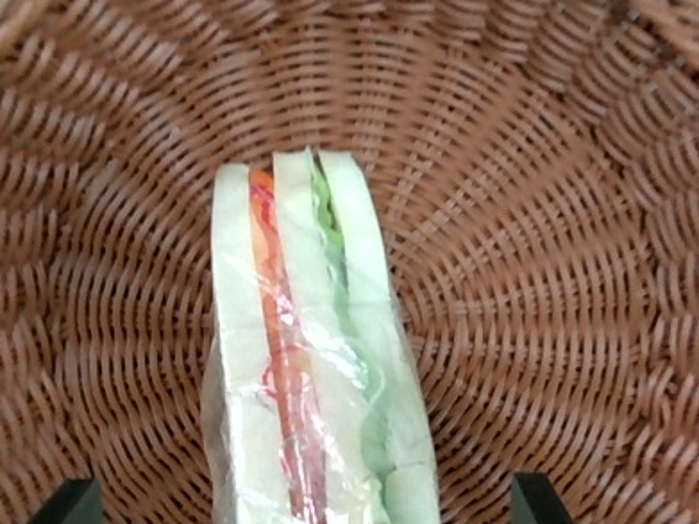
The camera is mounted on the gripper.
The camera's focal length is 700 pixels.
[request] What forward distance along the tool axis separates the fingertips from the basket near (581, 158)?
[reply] ~92 millimeters
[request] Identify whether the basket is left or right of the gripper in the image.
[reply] right
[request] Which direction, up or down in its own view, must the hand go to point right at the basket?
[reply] up
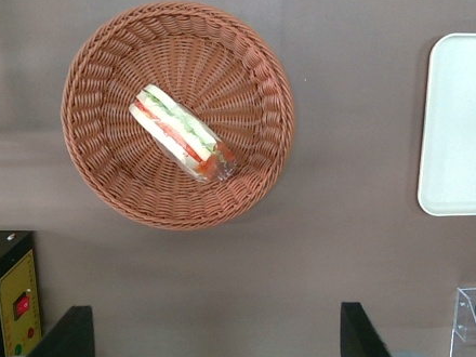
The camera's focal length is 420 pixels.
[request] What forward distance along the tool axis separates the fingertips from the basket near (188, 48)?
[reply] ~422 millimeters
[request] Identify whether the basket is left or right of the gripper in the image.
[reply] left
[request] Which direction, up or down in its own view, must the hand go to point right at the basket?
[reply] up
